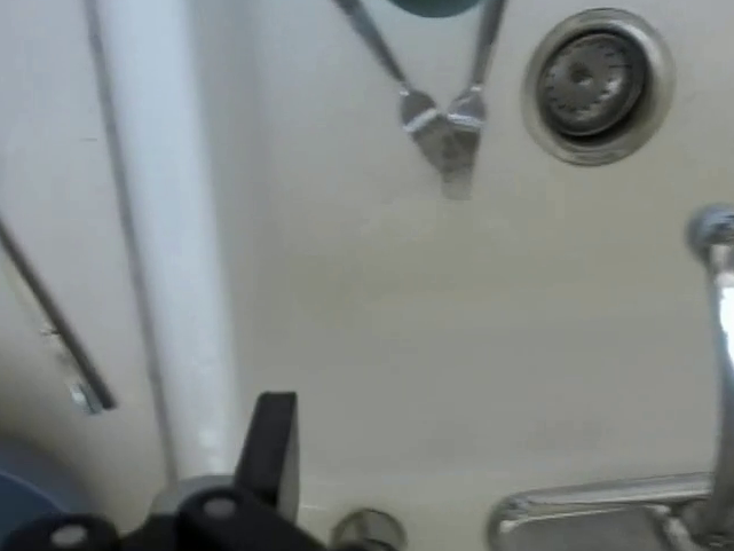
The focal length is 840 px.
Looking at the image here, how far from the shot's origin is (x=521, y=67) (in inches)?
24.63

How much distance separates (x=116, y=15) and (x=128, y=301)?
15.0cm

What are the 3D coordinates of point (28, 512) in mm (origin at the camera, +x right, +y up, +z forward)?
(-200, -140, 488)

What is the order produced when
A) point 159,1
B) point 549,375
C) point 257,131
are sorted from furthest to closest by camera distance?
point 549,375 → point 257,131 → point 159,1

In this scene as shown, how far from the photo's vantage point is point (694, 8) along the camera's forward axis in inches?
24.42

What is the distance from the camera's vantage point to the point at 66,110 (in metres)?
0.43

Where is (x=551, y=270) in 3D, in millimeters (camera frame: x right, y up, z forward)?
(149, 3, 680)

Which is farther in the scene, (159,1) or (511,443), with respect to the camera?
(511,443)

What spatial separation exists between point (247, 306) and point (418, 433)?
6.80 inches

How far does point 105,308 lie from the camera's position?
1.527 ft

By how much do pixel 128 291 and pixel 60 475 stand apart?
0.11 metres

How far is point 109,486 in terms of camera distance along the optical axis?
1.640 ft

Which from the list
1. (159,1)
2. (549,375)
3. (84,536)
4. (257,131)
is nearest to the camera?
(84,536)

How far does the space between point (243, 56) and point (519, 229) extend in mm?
249

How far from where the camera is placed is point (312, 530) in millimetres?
515

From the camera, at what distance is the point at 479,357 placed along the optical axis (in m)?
0.70

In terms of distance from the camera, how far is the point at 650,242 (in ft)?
2.22

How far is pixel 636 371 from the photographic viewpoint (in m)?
0.71

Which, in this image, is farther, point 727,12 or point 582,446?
point 582,446

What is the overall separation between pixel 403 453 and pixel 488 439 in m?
0.12

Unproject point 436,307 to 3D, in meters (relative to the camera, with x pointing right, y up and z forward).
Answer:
(0.057, -0.027, 0.681)

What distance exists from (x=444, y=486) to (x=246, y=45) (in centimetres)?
32.1

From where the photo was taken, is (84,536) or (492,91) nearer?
(84,536)
